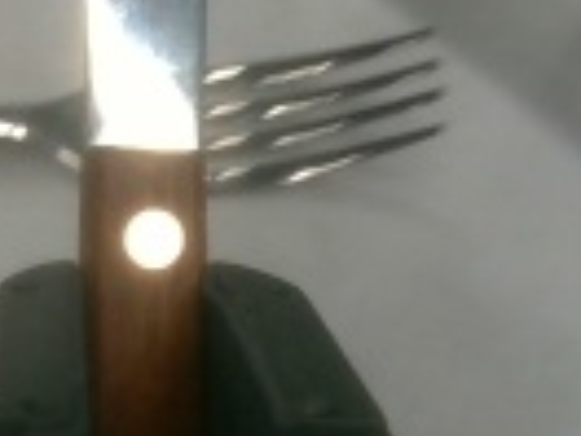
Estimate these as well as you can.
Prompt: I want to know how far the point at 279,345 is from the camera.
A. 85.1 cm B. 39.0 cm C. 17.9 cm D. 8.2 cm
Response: D.

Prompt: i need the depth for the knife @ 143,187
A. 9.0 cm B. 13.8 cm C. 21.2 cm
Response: A.

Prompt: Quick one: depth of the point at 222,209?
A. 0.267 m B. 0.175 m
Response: B.

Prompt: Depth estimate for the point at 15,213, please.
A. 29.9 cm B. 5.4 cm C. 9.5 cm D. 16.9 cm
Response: D.

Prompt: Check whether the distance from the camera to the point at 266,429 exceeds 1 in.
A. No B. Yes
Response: B.

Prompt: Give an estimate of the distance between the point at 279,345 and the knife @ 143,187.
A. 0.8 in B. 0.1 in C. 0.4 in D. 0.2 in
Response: A.

